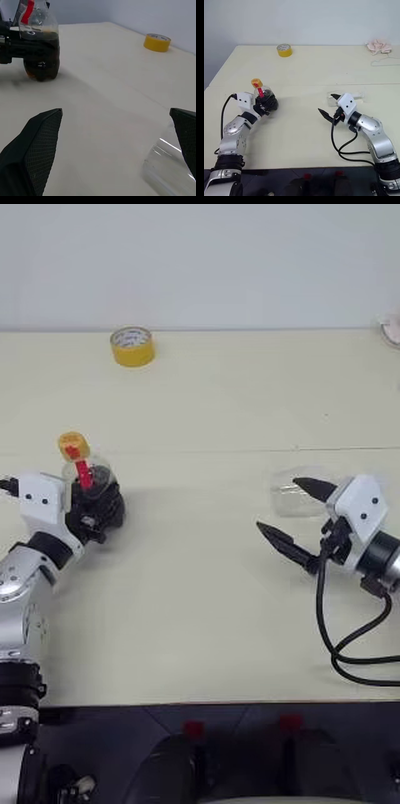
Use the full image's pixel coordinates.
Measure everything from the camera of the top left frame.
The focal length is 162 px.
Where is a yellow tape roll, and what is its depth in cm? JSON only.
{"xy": [157, 42], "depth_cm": 53.1}
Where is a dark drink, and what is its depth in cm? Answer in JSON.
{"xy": [49, 68], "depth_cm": 29.6}
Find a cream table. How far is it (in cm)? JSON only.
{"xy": [106, 81], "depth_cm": 34.3}
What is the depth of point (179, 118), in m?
0.093
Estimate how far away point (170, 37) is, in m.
0.616
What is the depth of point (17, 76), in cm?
31.2
